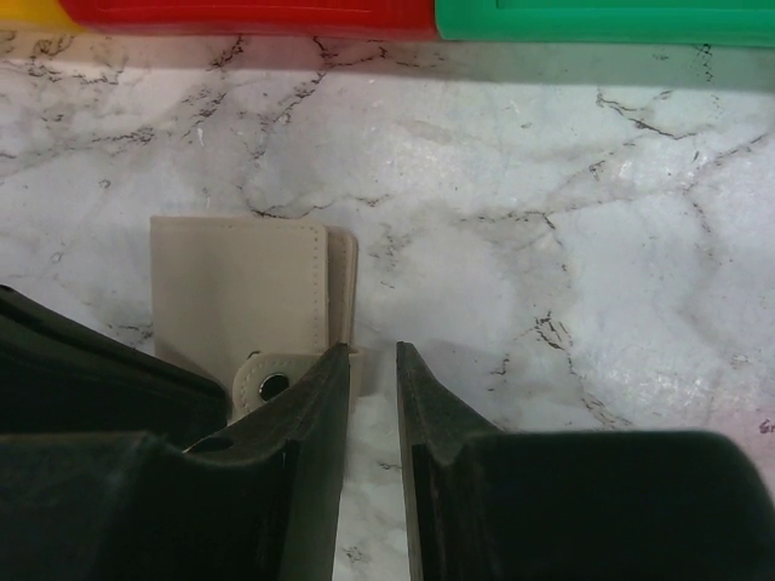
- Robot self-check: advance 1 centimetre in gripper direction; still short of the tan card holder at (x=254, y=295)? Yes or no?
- Yes
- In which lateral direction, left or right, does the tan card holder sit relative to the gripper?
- Left
